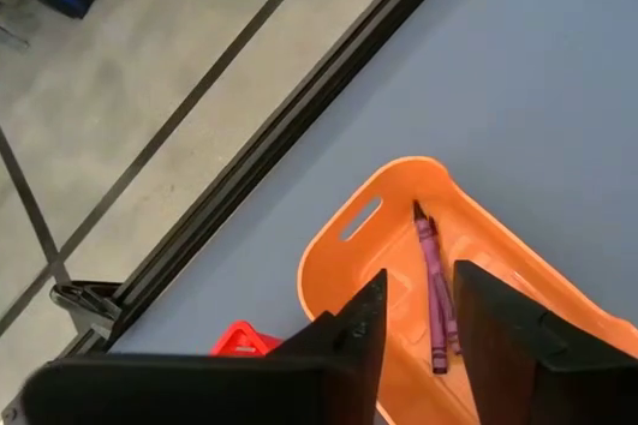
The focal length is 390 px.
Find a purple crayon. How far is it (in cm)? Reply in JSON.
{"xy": [428, 239], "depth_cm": 24.0}
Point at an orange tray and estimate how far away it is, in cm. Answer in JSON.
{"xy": [423, 399], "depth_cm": 21.2}
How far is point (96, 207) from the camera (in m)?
1.647
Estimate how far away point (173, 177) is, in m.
1.523
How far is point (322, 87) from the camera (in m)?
0.293
